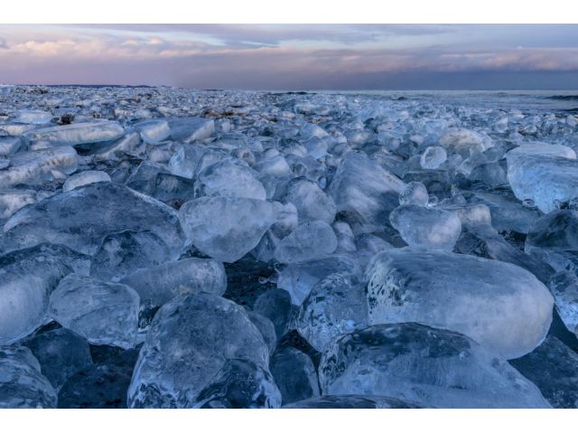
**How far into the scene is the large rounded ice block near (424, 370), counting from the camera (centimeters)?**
about 98.0 cm

